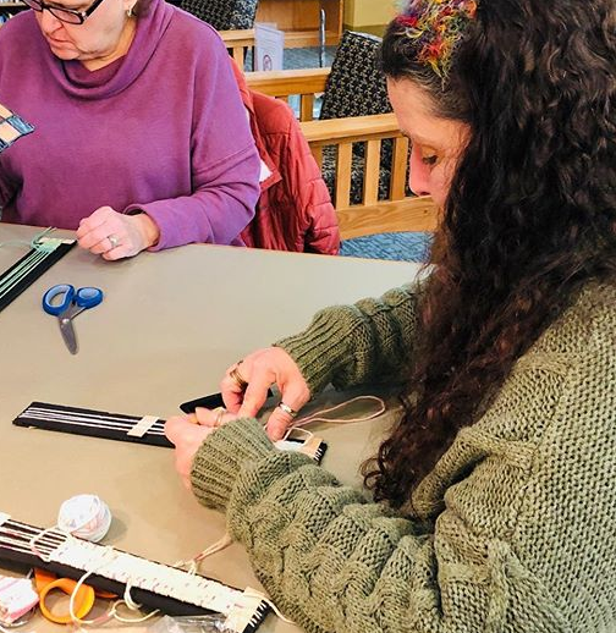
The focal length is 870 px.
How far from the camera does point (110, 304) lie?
1337 millimetres

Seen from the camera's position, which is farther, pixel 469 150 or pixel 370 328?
pixel 370 328

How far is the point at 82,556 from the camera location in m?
0.84

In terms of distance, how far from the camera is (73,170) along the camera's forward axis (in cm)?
163

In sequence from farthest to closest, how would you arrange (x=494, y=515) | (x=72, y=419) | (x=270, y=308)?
(x=270, y=308) → (x=72, y=419) → (x=494, y=515)

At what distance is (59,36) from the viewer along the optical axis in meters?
1.54

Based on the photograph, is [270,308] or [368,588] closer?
[368,588]

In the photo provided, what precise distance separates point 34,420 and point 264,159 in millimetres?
998

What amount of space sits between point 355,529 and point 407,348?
0.40 m

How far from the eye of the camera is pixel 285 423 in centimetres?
107

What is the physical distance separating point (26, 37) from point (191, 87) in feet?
1.12

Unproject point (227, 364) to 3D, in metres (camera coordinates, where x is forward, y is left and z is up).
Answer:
(1.18, 0.11, -0.07)

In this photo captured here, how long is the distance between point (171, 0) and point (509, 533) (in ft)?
19.1

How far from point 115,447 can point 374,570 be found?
1.23ft

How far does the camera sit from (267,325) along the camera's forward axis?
4.18 ft

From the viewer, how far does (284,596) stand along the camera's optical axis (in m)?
0.80

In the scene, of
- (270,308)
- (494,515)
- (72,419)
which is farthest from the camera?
(270,308)

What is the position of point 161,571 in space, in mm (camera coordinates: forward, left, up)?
(834, 139, -242)

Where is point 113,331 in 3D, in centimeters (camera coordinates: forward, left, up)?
(126, 28, -2)

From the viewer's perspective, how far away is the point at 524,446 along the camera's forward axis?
28.1 inches

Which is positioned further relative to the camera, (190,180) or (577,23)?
(190,180)

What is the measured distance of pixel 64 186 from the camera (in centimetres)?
165

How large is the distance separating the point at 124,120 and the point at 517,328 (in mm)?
1038
